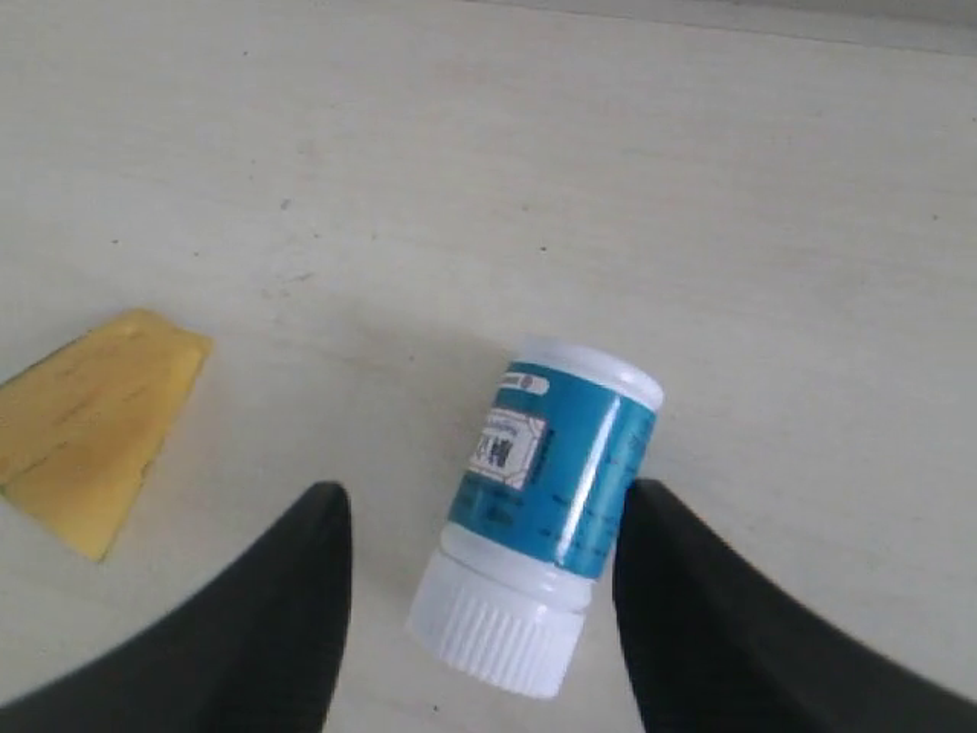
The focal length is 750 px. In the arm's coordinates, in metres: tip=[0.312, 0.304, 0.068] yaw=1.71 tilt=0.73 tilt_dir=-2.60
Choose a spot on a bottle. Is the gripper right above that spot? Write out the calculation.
Bottle: pixel (557, 475)
Going straight down, the gripper lands at: (531, 538)
Error right in the picture: about 0.005 m
Error up in the picture: about 0.012 m
Picture right, in the arm's axes = (cos(yaw), sin(yaw)) = (cos(1.71), sin(1.71)) = (-0.139, 0.990)
Picture up, in the arm's axes = (-sin(yaw), cos(yaw)) = (-0.990, -0.139)
Move = error right * picture right + error up * picture up = 0.005 * (-0.139, 0.990) + 0.012 * (-0.990, -0.139) = (-0.013, 0.003) m
Target = tip + move = (0.312, 0.304) + (-0.013, 0.003) = (0.299, 0.307) m
Distance to move = sqrt((-0.013)^2 + 0.003^2) = 0.013 m
Lined up (within 0.02 m)? 0.013 < 0.02, so yes
